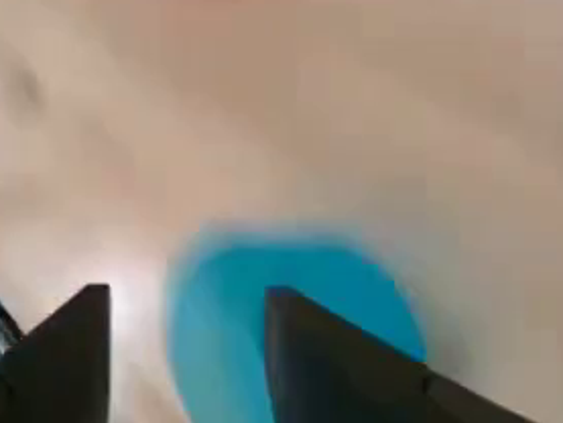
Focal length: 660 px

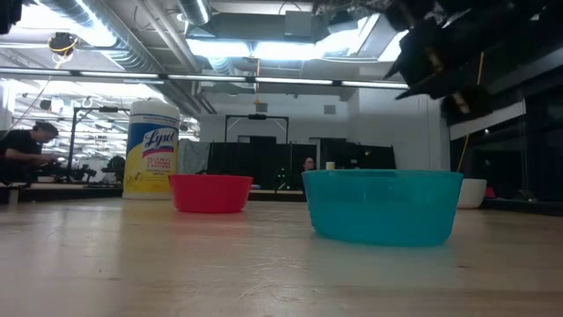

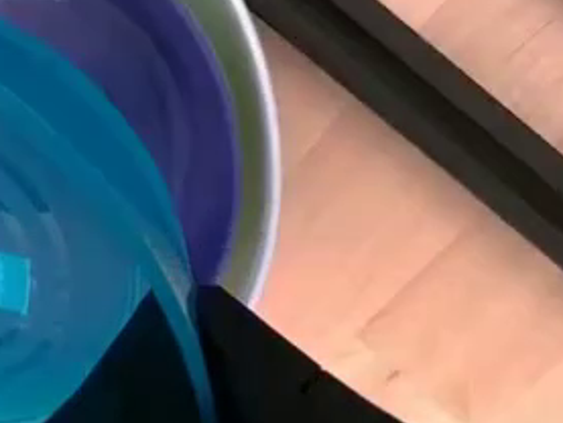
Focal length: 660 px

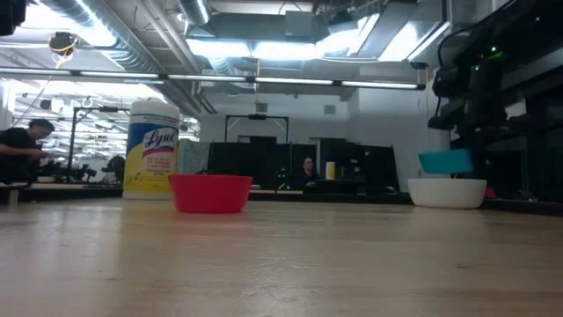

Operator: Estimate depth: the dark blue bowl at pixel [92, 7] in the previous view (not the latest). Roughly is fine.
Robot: It's roughly 151 millimeters from the lens.
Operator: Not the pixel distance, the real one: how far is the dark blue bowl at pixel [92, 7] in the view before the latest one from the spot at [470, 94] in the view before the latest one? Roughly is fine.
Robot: 93 millimeters or so.
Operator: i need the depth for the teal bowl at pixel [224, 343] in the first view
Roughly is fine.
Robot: The depth is 308 millimeters.
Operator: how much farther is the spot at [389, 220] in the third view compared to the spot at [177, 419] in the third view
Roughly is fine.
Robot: Roughly 126 millimeters farther from the camera.
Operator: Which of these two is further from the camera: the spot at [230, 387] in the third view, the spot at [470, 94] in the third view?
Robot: The spot at [470, 94] in the third view, I'd say.
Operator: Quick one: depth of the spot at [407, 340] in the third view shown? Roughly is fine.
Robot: It's roughly 201 millimeters from the lens.
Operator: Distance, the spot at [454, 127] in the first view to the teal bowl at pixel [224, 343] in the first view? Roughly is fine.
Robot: Close to 139 millimeters.
